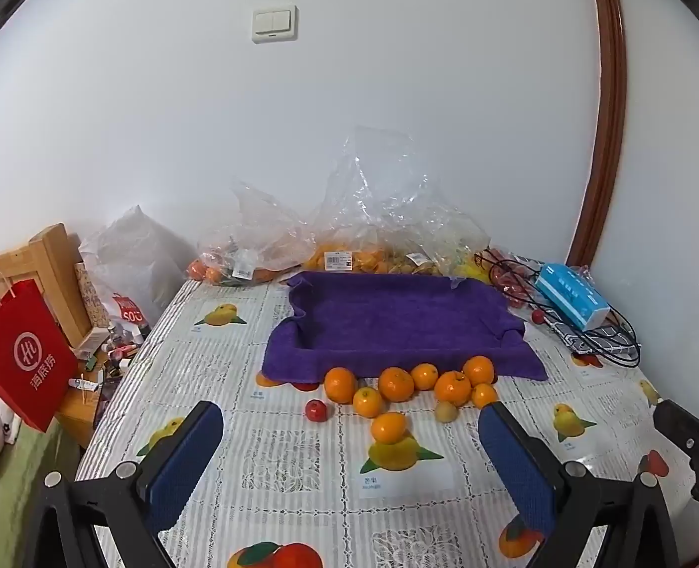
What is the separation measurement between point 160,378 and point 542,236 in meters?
0.884

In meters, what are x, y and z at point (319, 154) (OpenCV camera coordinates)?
(-0.063, -0.272, 0.598)

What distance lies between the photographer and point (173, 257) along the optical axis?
0.691 metres

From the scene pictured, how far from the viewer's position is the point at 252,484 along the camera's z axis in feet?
0.774

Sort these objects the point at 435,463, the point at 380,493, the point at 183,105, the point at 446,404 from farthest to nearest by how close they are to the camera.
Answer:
1. the point at 183,105
2. the point at 446,404
3. the point at 435,463
4. the point at 380,493

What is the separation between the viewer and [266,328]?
17.73 inches

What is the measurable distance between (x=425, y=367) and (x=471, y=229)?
0.219m

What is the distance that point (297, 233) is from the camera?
492mm

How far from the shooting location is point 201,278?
0.558m

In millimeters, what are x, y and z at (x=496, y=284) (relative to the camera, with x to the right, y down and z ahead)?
(296, -4, 568)

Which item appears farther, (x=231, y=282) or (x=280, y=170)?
(x=280, y=170)

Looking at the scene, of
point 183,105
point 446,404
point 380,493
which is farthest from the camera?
point 183,105

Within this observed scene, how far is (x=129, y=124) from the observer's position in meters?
0.508

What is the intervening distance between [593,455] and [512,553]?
0.175 meters

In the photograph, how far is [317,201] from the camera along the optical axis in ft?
2.132

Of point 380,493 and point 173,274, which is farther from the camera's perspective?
point 173,274

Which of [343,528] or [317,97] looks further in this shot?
[317,97]

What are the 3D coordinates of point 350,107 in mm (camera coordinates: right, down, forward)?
(2, -359, 548)

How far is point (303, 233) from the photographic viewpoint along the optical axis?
0.492m

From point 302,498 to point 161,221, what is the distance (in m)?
0.688

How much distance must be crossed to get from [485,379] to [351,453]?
0.617 ft

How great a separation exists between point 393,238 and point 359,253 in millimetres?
72

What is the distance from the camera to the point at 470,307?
1.700 feet
